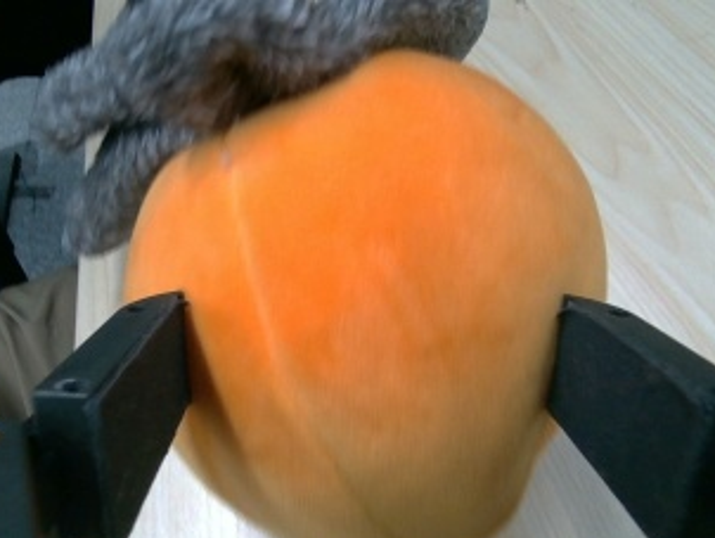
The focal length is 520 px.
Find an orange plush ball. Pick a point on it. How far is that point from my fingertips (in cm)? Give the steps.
Where the fingertips would meet: at (357, 314), depth: about 11.2 cm
Orange plush ball: at (370, 231), depth: about 8.3 cm
Ahead = object depth - fingertip depth = 8.3 - 11.2 = -2.9 cm
Right of the fingertips: about 0.0 cm
Down from the fingertips: about -1.5 cm
Total distance = sqrt(ahead^2 + right^2 + down^2) = sqrt((-2.9)^2 + 0.0^2 + (-1.5)^2) = 3.3 cm
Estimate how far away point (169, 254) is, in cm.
9.4
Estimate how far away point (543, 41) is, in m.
0.283
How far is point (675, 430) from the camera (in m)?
0.066
